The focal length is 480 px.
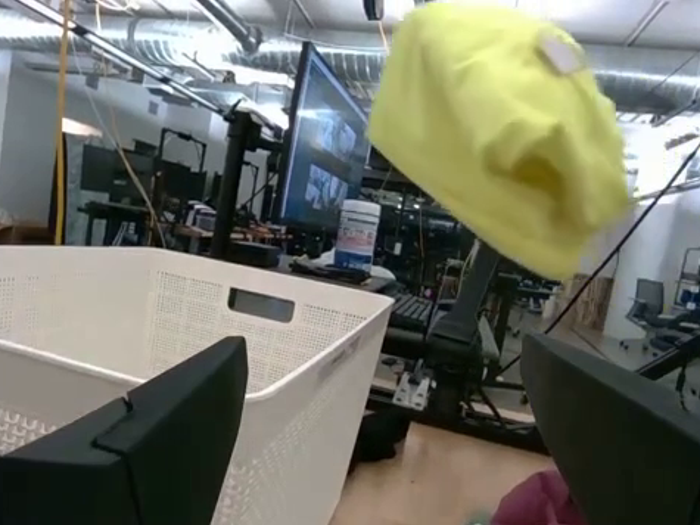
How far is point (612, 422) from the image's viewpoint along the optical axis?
0.077 m

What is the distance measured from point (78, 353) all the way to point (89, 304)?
0.047 m

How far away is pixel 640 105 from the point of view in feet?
13.726

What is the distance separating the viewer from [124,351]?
0.504m

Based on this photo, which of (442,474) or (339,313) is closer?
(339,313)

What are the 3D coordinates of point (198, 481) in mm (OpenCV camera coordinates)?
(-25, 37, 78)

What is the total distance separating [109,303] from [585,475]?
0.491m

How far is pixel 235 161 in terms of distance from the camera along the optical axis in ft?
4.220

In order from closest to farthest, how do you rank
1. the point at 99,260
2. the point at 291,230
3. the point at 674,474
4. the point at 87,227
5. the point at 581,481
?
the point at 674,474
the point at 581,481
the point at 99,260
the point at 291,230
the point at 87,227

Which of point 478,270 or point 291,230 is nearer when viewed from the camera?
point 478,270

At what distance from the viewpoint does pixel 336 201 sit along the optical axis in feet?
4.726

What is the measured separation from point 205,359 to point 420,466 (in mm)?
580

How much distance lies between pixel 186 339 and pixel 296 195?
68.6 centimetres

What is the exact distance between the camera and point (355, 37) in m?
4.551

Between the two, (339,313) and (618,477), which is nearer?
(618,477)

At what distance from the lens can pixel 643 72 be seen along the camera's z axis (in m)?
4.101

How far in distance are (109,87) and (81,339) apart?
18.802 feet

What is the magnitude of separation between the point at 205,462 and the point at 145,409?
1.9cm

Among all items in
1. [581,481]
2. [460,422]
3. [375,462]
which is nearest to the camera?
[581,481]

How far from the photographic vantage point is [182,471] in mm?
73

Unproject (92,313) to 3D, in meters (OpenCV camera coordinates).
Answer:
(-0.254, 0.050, 0.460)

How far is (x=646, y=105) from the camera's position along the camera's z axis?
4.170 metres

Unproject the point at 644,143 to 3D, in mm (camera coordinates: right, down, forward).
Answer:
(3205, -1290, 5256)
